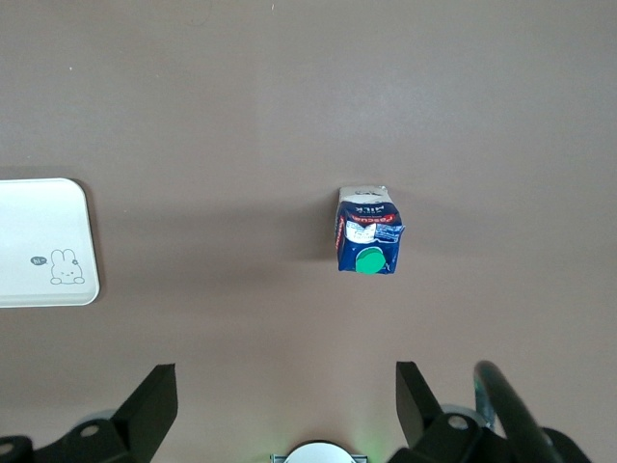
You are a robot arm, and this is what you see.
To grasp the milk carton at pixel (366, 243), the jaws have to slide right.
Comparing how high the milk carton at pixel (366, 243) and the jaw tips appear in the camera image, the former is higher.
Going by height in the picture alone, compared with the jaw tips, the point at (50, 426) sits lower.
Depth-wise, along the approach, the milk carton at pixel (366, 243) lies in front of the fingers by 25 centimeters.
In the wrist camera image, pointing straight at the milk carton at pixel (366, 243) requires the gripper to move up.
